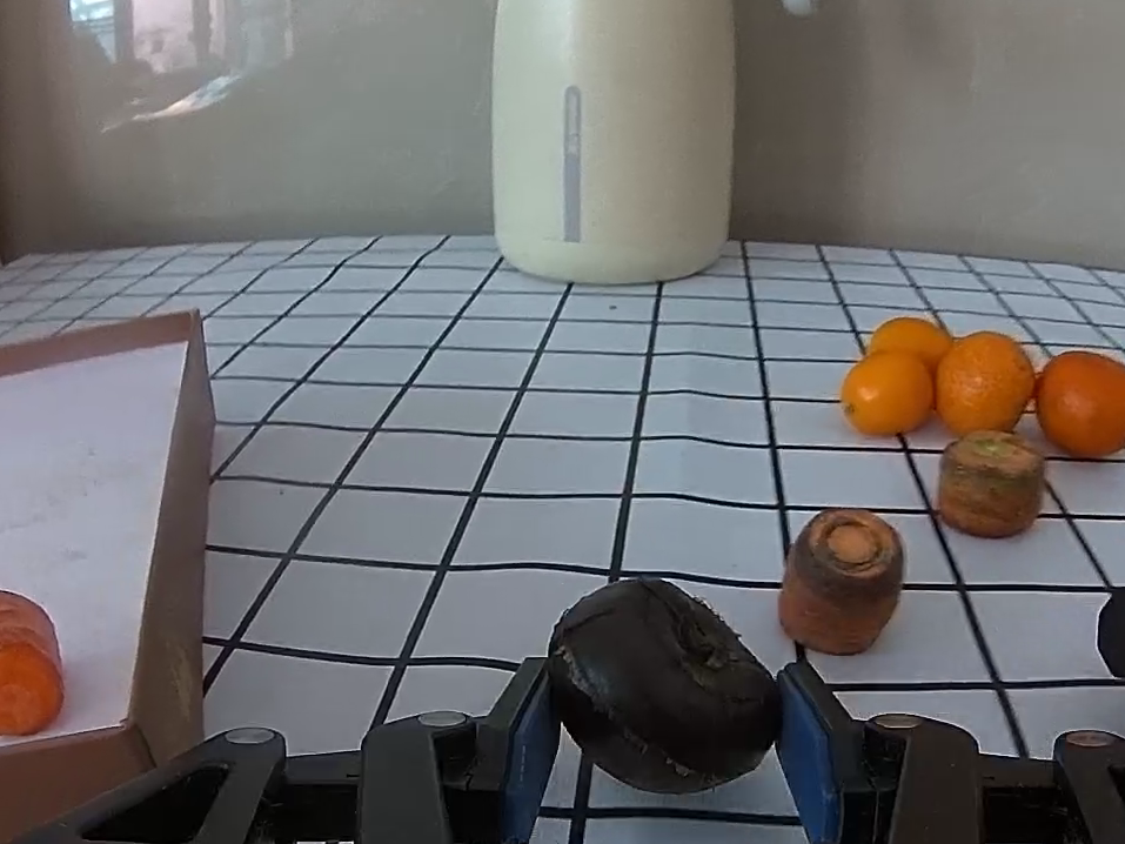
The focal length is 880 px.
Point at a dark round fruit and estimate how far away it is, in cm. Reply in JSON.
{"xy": [660, 690], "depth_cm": 12.9}
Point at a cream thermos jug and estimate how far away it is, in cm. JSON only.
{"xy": [614, 22], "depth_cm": 38.7}
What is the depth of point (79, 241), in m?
0.583
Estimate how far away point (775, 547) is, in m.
0.246
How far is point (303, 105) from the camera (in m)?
0.537
